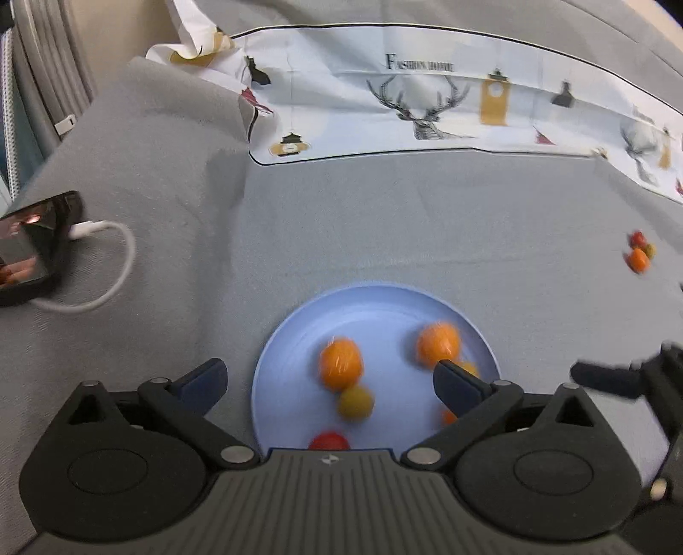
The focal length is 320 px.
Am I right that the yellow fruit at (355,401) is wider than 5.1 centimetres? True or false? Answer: false
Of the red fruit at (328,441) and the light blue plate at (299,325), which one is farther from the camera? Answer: the light blue plate
